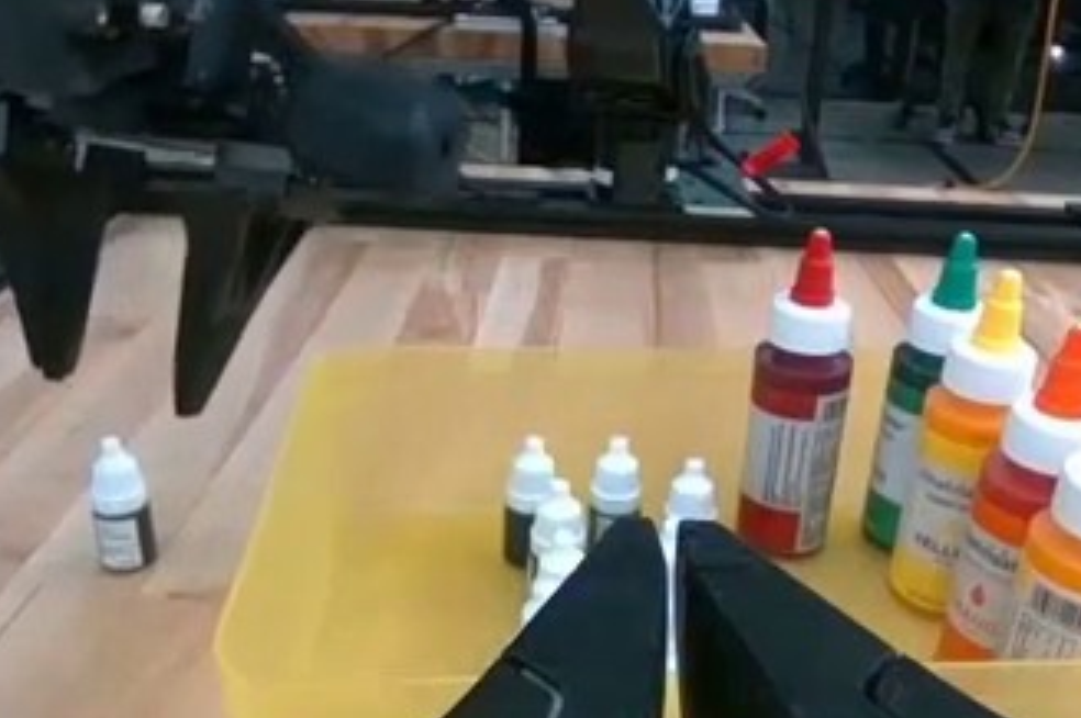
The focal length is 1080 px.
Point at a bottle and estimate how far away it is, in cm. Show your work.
Location: (120, 512)
Endpoints: (111, 435), (128, 569)
Apparent size = √((128 - 111)² + (569 - 435)²) = 135 px
Actual size ≈ 4.8 cm
Distance = focal length · actual size / apparent size = 1080 · 4.8 / 135 = 38.4 cm
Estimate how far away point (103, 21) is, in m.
0.25
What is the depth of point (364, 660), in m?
0.34
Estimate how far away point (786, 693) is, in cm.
7.2
